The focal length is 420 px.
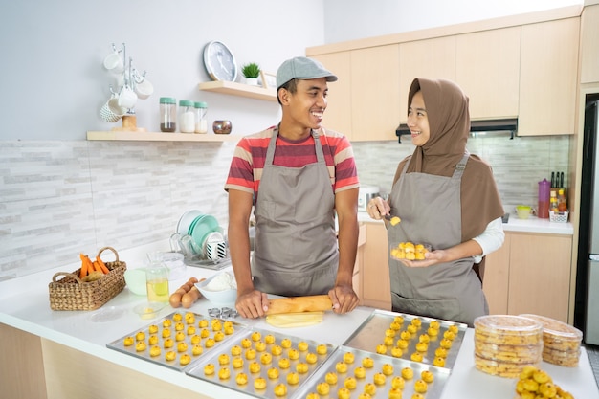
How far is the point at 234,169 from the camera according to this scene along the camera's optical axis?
5.77 ft

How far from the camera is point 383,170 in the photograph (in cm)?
428

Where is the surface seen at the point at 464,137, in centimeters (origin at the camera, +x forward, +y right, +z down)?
(168, 66, -25)

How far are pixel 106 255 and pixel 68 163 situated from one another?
54 centimetres

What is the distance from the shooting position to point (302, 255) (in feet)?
5.89

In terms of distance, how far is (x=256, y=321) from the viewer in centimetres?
149

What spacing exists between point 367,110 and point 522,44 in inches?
52.8

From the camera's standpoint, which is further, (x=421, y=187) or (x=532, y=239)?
(x=532, y=239)

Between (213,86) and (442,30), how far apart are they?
2.03 meters

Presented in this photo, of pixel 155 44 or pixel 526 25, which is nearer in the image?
pixel 155 44

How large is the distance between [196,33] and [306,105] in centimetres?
153

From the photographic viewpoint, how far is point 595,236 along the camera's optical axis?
9.47ft

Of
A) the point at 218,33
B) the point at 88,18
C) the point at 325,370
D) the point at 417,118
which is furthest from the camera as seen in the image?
the point at 218,33

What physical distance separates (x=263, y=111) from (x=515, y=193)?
2303 mm

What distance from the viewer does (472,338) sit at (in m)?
1.30

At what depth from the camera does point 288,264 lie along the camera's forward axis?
5.90 ft

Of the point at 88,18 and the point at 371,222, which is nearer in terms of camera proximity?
the point at 88,18

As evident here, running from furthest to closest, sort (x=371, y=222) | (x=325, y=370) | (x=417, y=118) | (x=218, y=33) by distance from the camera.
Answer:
(x=371, y=222)
(x=218, y=33)
(x=417, y=118)
(x=325, y=370)

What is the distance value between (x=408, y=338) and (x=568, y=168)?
2928 mm

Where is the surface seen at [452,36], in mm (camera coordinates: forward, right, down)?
(3516, 1275, -1358)

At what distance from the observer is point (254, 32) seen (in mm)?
3389

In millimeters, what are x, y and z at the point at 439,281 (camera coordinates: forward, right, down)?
(1665, 554, 325)

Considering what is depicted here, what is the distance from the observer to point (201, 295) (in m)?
1.78
